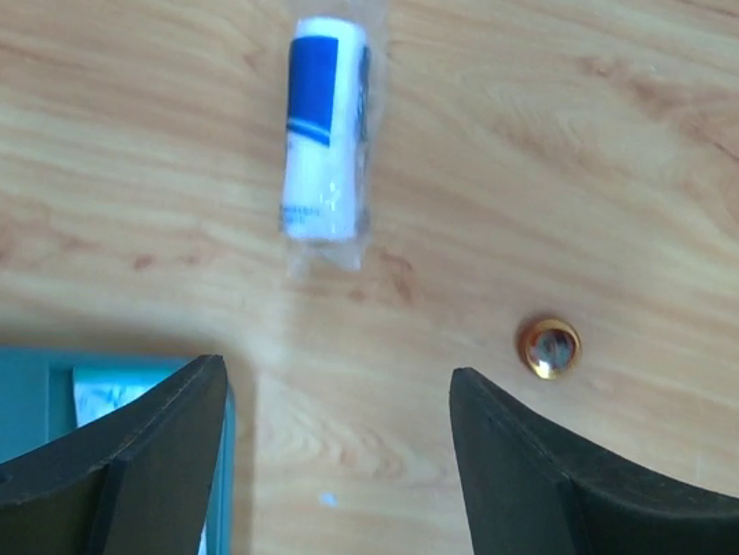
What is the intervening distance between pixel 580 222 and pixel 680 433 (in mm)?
106

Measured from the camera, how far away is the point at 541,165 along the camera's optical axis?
0.260 meters

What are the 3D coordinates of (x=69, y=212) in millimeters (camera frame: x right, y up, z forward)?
(-132, 28, 255)

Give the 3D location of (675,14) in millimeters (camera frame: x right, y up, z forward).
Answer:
(127, 110, 258)

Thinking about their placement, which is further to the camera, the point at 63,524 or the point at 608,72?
the point at 608,72

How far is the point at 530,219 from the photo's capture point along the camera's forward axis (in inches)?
10.30

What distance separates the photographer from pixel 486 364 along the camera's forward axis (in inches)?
10.46

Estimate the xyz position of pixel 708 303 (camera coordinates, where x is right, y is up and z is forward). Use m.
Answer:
(0.148, -0.012, 0.266)

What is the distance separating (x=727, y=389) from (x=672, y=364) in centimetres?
2.8

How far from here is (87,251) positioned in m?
0.257

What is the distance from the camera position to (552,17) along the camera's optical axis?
25.6cm

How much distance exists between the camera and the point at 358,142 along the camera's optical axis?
0.786 ft

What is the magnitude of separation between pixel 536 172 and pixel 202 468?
0.194m

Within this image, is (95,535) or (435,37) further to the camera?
(435,37)

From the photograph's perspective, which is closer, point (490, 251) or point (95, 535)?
point (95, 535)

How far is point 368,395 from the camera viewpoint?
265 millimetres

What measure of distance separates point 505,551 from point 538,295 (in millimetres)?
179

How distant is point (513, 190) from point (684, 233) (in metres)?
0.077

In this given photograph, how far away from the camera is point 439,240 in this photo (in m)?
0.261

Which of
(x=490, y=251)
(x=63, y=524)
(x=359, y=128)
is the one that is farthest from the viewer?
(x=490, y=251)

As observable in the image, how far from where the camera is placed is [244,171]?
0.841 ft

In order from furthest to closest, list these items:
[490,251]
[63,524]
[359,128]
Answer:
[490,251] > [359,128] > [63,524]

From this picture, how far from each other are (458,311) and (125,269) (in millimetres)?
148
